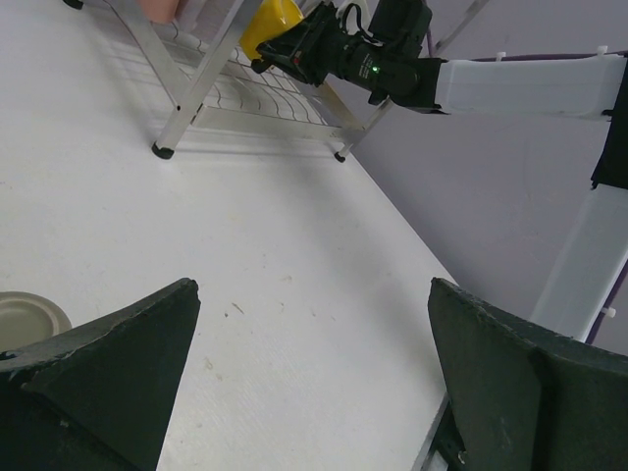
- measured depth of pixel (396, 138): 78.9 cm
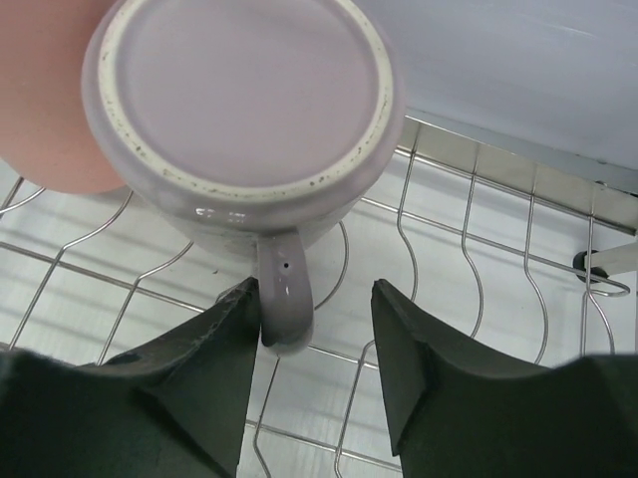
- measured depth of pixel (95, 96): 10.8 cm
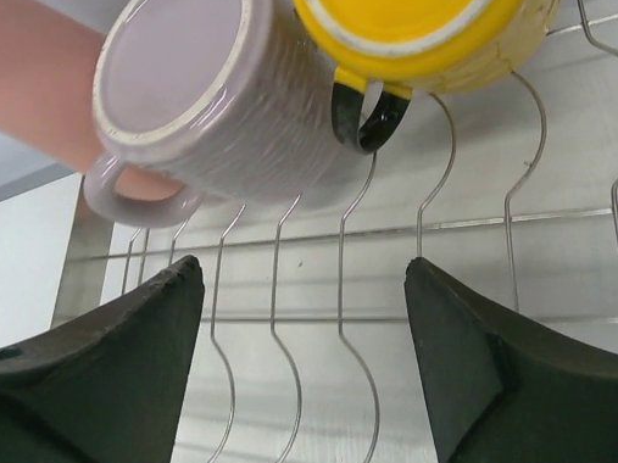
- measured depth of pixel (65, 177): 45.6 cm
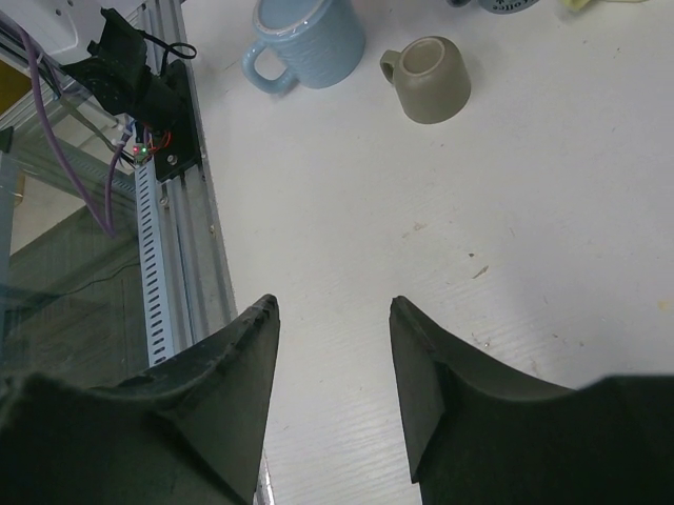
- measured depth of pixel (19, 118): 79.9 cm
